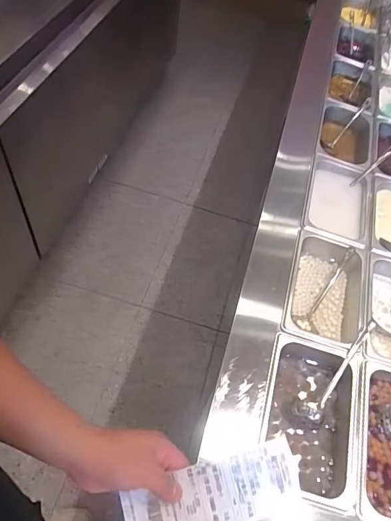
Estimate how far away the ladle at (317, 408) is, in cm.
71.3
